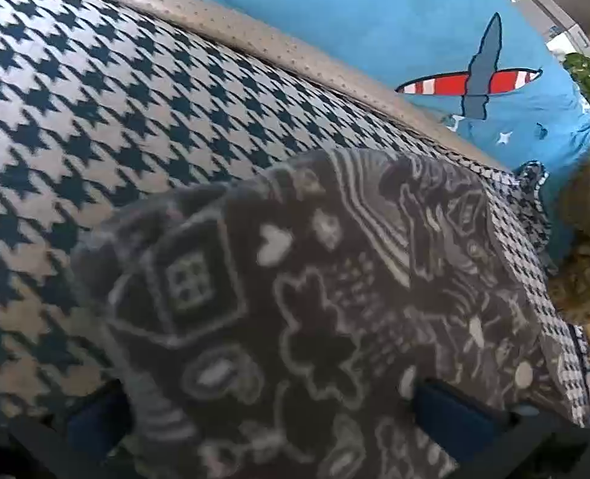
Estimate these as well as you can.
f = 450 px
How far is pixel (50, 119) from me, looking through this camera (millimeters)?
It's 171 mm away.
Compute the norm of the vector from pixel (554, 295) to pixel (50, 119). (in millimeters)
Around 522 mm.
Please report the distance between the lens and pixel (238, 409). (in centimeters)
That's 10.3 cm.
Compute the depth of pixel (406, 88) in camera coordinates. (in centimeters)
41.1 cm, roughly.
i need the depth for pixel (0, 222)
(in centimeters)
The depth is 14.1 cm.
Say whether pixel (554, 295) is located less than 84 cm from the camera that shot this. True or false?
true
